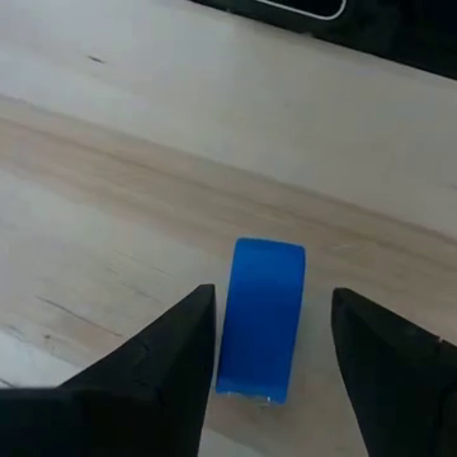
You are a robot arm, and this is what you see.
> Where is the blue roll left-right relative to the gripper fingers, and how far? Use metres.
0.004 m left
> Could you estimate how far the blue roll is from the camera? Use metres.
0.103 m
